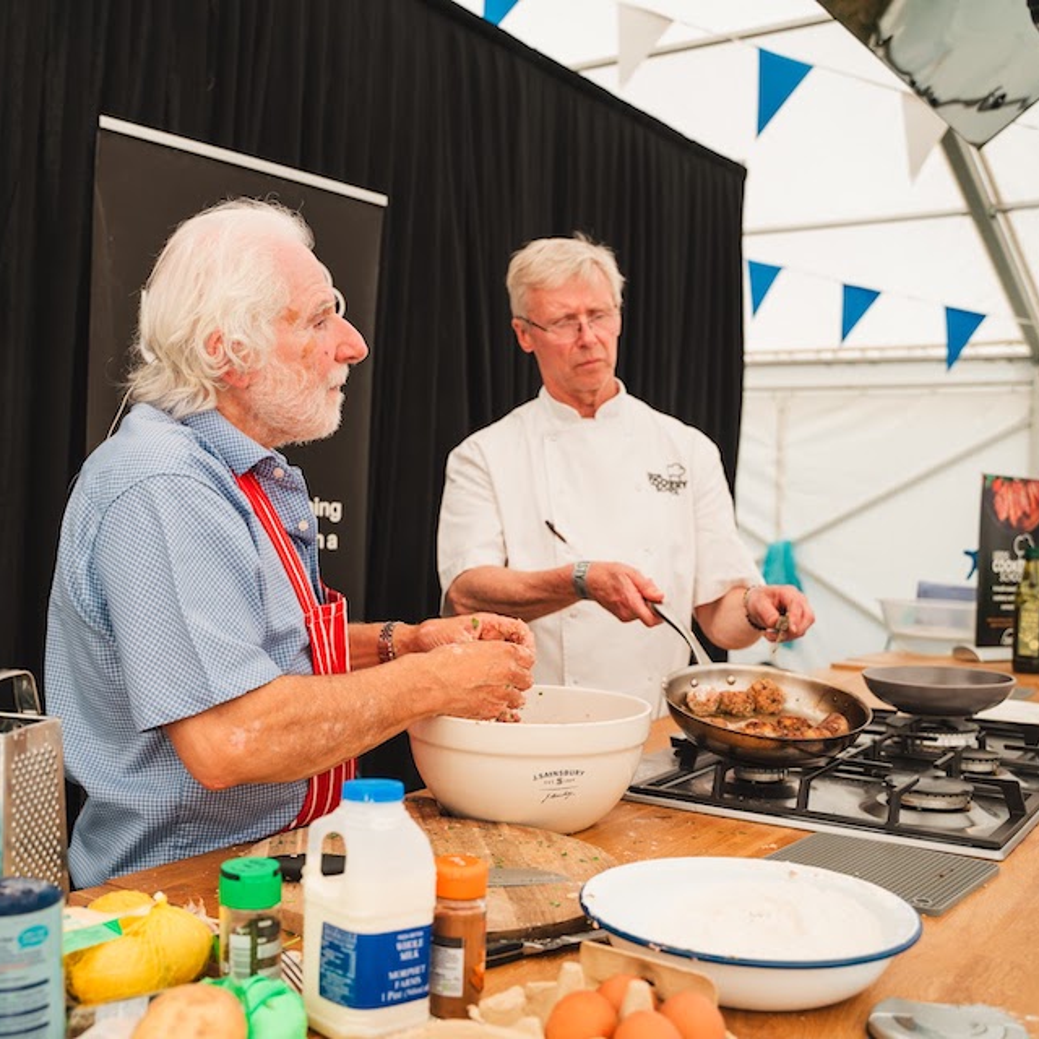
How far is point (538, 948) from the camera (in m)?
1.174
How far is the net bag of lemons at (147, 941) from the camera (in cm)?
97.9
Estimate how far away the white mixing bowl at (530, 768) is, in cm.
158.8
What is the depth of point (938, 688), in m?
2.482
